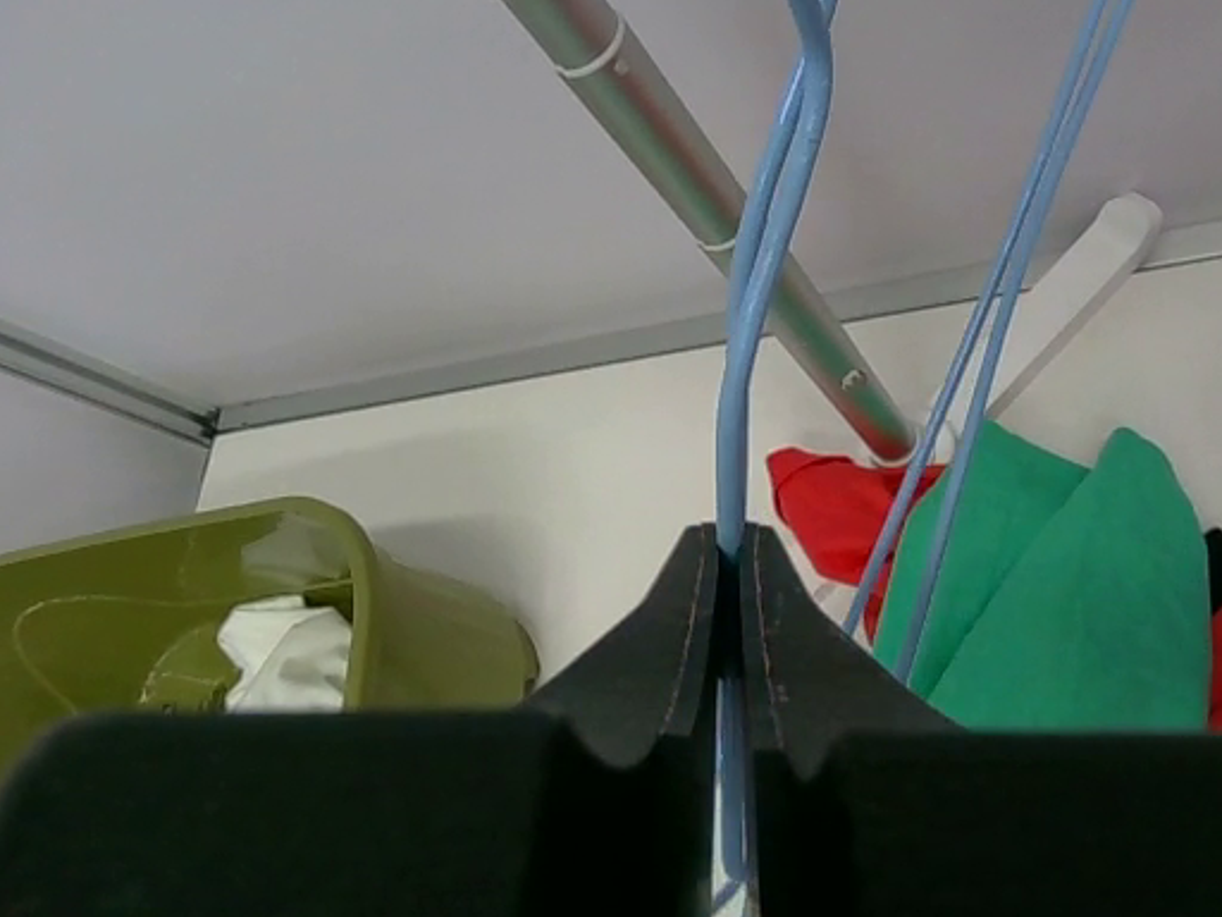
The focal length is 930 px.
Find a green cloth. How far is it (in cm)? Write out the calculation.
Location: (1072, 614)
Edges: (944, 573), (1206, 587)
Size in pixels = √((1206 - 944)² + (587 - 573)²) = 262 px
True size ≈ 11.3 cm
Distance = focal length × true size / size in pixels = 930 × 11.3 / 262 = 40.1 cm
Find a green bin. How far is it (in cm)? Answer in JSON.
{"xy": [96, 622], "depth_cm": 63.9}
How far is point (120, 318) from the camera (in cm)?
68.2
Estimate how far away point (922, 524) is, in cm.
44.8
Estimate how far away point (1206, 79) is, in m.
0.420
